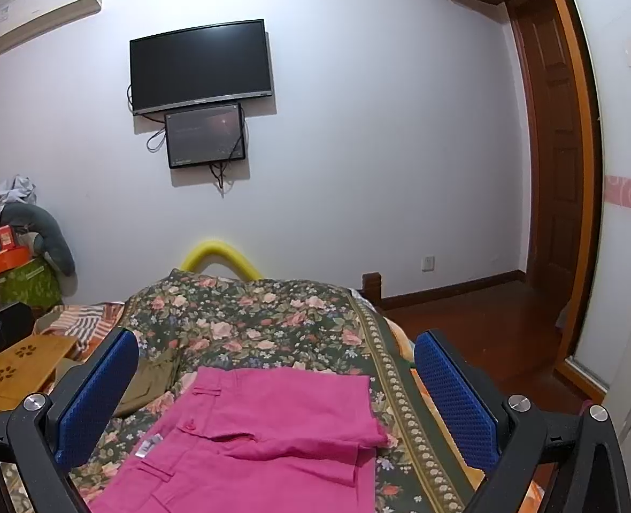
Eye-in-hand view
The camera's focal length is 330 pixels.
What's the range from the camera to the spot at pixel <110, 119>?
It's roughly 1.41 m from the lens.
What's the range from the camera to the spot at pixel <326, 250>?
It's roughly 1.84 m from the lens.
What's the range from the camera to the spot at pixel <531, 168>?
It's roughly 1.89 m from the lens.
